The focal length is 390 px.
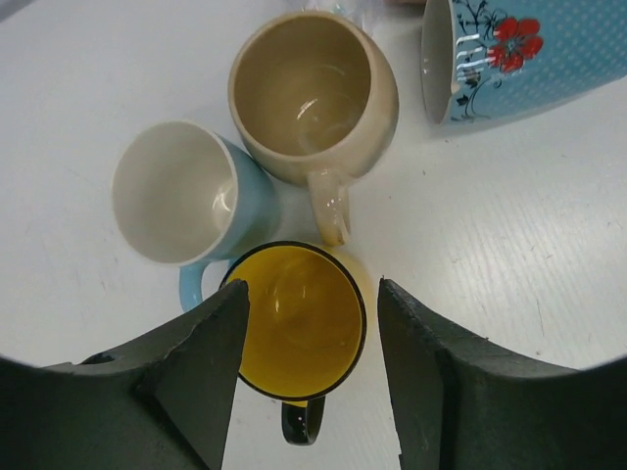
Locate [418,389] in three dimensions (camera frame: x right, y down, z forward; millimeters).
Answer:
(25, 36, 91)

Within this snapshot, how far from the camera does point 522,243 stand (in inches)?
10.20

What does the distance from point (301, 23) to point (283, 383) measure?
8.12 inches

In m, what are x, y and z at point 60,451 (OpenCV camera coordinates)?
(-0.031, 0.026, 0.047)

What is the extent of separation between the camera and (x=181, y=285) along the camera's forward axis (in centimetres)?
21.6

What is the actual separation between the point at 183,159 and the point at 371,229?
0.139 meters

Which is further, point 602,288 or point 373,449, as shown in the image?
point 373,449

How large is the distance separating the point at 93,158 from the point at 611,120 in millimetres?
409

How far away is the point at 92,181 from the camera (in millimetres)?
349

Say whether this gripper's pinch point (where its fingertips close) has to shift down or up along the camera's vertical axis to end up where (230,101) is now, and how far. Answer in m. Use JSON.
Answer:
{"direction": "up", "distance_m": 0.096}

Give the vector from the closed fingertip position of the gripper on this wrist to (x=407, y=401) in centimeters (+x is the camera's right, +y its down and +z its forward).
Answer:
(2.5, 2.6, -4.6)

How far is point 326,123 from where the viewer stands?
28.7cm

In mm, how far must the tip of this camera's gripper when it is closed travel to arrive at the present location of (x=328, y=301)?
142

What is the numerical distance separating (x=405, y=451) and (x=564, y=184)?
0.742ft

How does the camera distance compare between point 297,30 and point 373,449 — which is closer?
point 297,30

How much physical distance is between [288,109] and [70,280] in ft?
0.845

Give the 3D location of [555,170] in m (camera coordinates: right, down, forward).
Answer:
(0.162, -0.046, 0.255)

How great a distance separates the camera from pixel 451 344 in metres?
0.083

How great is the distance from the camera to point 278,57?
23.4cm

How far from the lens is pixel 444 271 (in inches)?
10.67

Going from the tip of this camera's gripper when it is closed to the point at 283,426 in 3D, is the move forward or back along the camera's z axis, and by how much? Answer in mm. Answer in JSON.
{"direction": "forward", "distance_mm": 70}

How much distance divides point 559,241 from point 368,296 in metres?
0.133

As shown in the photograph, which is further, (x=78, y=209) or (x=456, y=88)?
(x=78, y=209)

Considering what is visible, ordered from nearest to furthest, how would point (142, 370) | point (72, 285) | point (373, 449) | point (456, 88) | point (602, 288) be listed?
point (142, 370), point (456, 88), point (602, 288), point (373, 449), point (72, 285)

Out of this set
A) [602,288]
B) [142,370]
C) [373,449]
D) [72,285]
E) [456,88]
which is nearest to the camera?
[142,370]

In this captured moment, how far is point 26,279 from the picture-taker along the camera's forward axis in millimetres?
365

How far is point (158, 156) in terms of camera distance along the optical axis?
0.754ft
